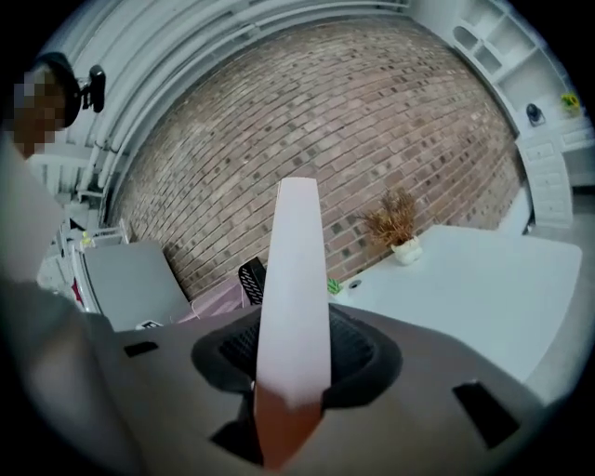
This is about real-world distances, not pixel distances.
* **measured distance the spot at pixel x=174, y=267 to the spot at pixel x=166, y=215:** 361 millimeters
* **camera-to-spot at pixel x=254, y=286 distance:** 638 millimeters
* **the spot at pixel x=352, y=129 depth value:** 543 millimeters
